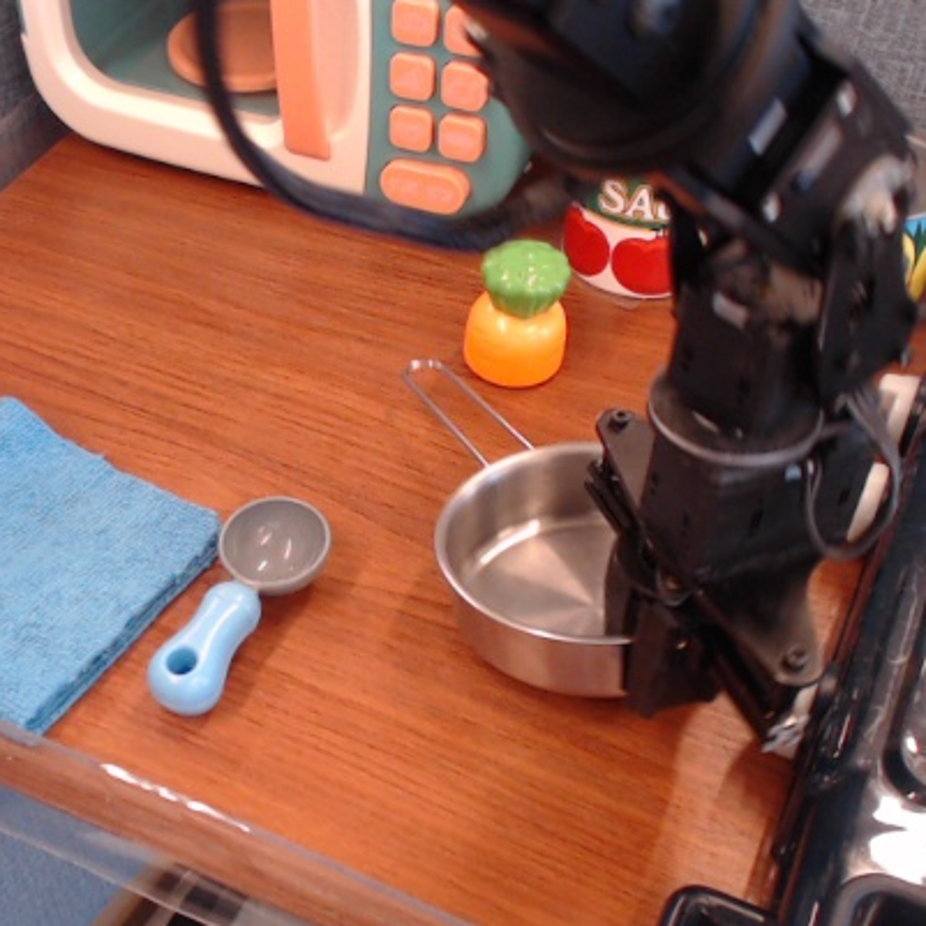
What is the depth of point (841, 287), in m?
0.278
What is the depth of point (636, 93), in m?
0.209
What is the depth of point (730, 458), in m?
0.320
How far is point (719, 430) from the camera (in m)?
0.325
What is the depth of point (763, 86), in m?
0.212
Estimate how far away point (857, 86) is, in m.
0.249
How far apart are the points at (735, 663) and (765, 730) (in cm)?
1.9
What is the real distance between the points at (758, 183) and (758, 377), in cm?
6.2
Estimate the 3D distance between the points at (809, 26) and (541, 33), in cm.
7.3
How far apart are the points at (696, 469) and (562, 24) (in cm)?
16.6
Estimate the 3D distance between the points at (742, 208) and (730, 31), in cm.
5.5
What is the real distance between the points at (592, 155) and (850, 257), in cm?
7.5
